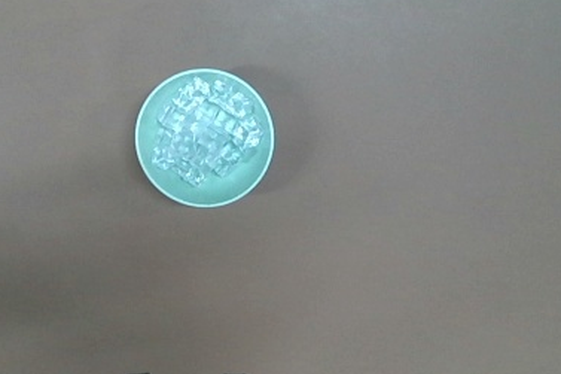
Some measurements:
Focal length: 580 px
Input: Ignore everything else; how wide is the green bowl near (204,139)?
Output: approx. 13.6 cm
Input: From the camera, how far is the green bowl near (204,139)?
Output: approx. 57.6 cm
